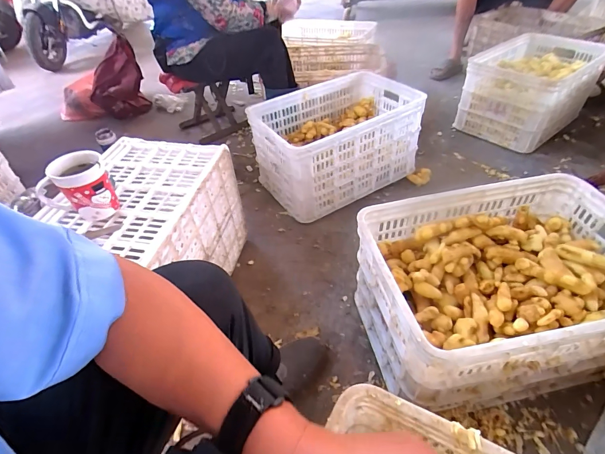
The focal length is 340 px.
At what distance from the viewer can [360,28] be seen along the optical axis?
183.1 centimetres

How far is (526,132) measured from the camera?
132.9cm

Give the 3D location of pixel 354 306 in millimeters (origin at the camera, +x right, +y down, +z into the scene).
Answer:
(140, 212, 912)

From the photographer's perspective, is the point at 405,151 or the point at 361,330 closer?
the point at 361,330

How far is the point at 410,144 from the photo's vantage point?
118.5cm

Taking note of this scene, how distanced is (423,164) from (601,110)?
1048 mm

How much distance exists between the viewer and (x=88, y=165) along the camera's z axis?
2.084 feet

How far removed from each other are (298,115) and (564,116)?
3.570 ft

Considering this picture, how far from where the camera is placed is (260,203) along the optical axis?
1217 mm

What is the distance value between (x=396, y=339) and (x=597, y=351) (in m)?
0.340

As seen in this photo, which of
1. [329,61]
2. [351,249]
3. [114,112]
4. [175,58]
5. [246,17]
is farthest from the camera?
[114,112]

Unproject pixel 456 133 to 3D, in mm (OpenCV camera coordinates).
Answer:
(690, -420, 1529)

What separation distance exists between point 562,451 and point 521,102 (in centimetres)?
113.4

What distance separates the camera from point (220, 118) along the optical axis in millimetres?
1760

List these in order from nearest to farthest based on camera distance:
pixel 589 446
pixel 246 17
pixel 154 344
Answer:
1. pixel 154 344
2. pixel 589 446
3. pixel 246 17

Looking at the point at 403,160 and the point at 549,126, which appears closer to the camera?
the point at 403,160

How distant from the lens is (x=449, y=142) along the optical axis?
1515 millimetres

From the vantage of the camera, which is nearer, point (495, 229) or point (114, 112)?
point (495, 229)

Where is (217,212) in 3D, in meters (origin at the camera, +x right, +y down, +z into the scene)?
(-0.211, -0.035, 0.851)

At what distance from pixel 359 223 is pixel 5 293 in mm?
600

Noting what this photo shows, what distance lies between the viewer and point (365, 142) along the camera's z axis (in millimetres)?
1070

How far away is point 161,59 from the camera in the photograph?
1.373 metres

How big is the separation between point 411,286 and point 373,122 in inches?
21.25
